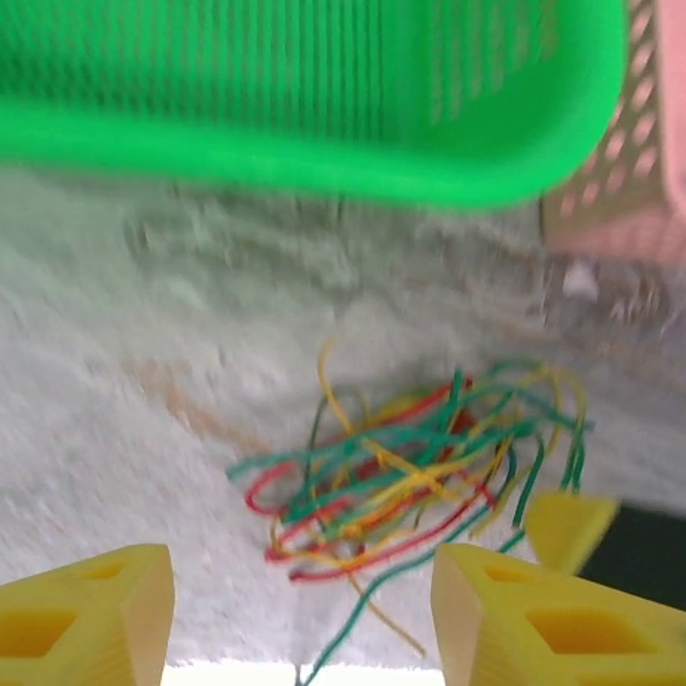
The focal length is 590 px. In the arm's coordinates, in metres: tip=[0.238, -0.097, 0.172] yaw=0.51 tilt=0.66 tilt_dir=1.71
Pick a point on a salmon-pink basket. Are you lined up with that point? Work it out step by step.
Salmon-pink basket: pixel (667, 192)
Going straight down, the gripper lands at: (202, 502)
Offset right in the picture ≈ 0.159 m
Offset up in the picture ≈ 0.114 m
Picture right, in the arm's axes = (cos(yaw), sin(yaw)) = (cos(0.51), sin(0.51)) = (0.873, 0.488)
Picture up, in the arm's axes = (-sin(yaw), cos(yaw)) = (-0.488, 0.873)
Move = offset right × picture right + offset up × picture up = 0.159 × (0.873, 0.488) + 0.114 × (-0.488, 0.873) = (0.083, 0.177) m
Target = tip + move = (0.238, -0.097) + (0.083, 0.177) = (0.321, 0.080) m
Length of the move = √(0.083² + 0.177²) = 0.195 m
Lined up (within 0.02 m)? 0.195 ≥ 0.02, so no
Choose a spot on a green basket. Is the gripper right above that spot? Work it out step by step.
Green basket: pixel (446, 103)
Going straight down, the gripper lands at: (202, 502)
Offset right in the picture ≈ 0.100 m
Offset up in the picture ≈ 0.172 m
Picture right, in the arm's axes = (cos(yaw), sin(yaw)) = (cos(0.51), sin(0.51)) = (0.873, 0.488)
Picture up, in the arm's axes = (-sin(yaw), cos(yaw)) = (-0.488, 0.873)
Move = offset right × picture right + offset up × picture up = 0.100 × (0.873, 0.488) + 0.172 × (-0.488, 0.873) = (0.003, 0.199) m
Target = tip + move = (0.238, -0.097) + (0.003, 0.199) = (0.241, 0.102) m
Length of the move = √(0.003² + 0.199²) = 0.199 m
Lined up (within 0.02 m)? 0.199 ≥ 0.02, so no
